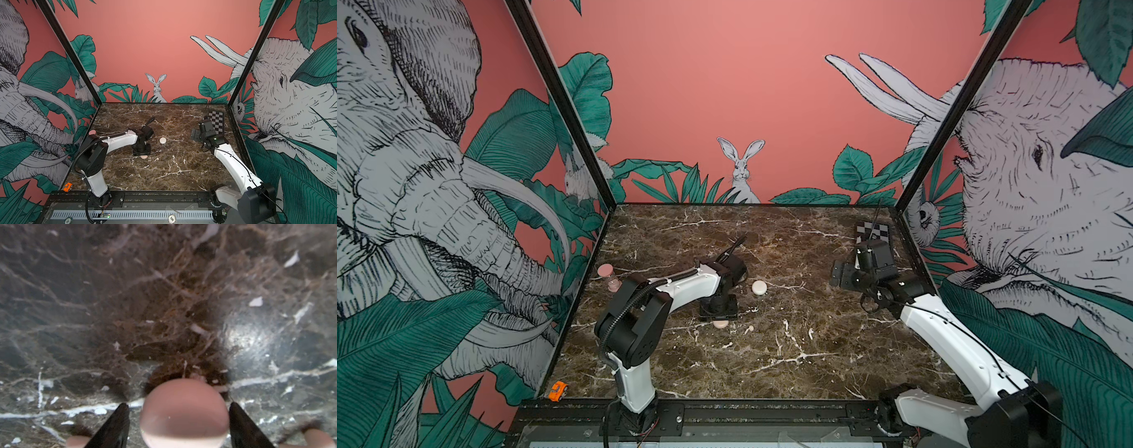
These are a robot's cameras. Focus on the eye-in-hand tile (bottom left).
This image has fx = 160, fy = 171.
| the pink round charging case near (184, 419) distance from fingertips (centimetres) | 2 |
